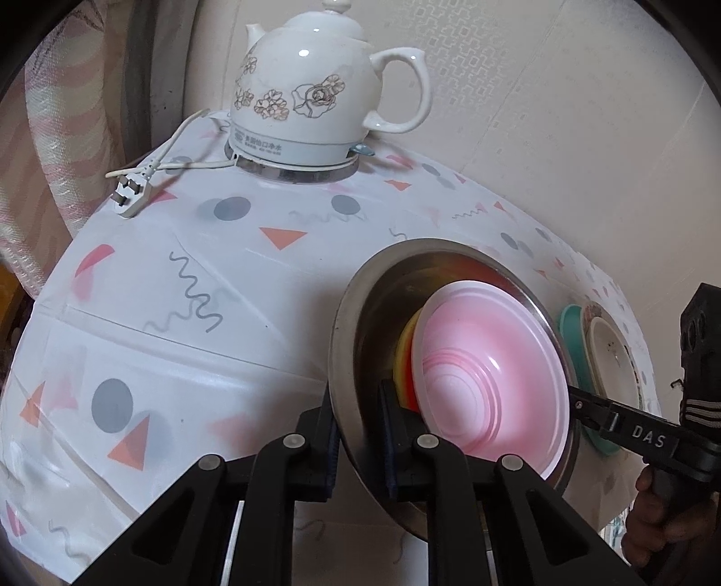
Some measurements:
sensor-to-cloth @ (179, 316) distance: 0.14 meters
sensor-to-steel bowl @ (360, 324) distance: 0.12 meters
sensor-to-spot at (281, 462) distance: 0.07 meters
sensor-to-white ceramic electric kettle @ (314, 99) distance: 0.17 meters
sensor-to-red bowl @ (402, 360) distance: 0.12 meters
sensor-to-pink bowl @ (491, 374) distance: 0.17 meters
